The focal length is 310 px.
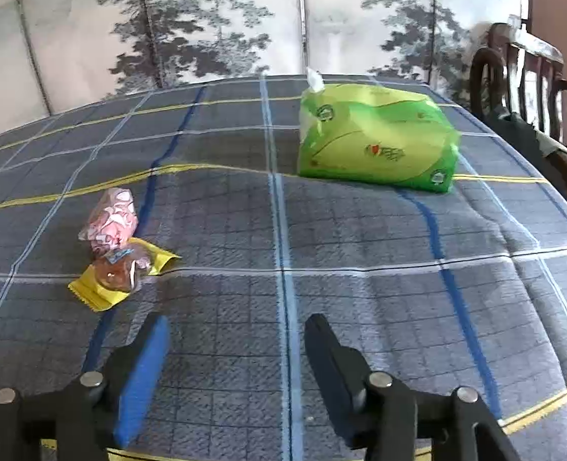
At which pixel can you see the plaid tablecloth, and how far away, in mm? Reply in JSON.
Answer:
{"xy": [342, 266], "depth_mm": 186}

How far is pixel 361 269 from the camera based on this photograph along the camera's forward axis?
0.184 metres

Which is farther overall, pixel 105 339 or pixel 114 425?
pixel 105 339

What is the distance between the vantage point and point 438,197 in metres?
0.240

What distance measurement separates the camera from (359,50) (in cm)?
95.7

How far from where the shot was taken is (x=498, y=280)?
171 millimetres

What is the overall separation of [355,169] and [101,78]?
1025 millimetres

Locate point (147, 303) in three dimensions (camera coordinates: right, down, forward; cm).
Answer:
(-7.6, 4.2, 16.0)

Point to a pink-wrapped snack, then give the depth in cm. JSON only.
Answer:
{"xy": [113, 221], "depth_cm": 18.0}

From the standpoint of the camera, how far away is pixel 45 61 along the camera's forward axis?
74.4cm

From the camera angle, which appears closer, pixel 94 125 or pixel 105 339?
pixel 105 339

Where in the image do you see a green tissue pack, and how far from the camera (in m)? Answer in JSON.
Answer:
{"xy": [377, 140], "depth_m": 0.223}

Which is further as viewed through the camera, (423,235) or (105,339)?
(423,235)

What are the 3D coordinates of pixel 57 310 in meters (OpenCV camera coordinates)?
(-0.141, 0.051, 0.152)

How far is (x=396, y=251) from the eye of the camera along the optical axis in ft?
0.623

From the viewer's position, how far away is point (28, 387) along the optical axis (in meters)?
0.110

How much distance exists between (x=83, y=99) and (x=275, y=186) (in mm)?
1064

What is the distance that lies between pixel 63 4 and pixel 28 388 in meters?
1.143

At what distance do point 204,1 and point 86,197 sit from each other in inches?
33.60

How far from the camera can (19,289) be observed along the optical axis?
16.1 centimetres

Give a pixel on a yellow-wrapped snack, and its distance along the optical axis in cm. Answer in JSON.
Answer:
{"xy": [123, 274], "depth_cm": 15.8}
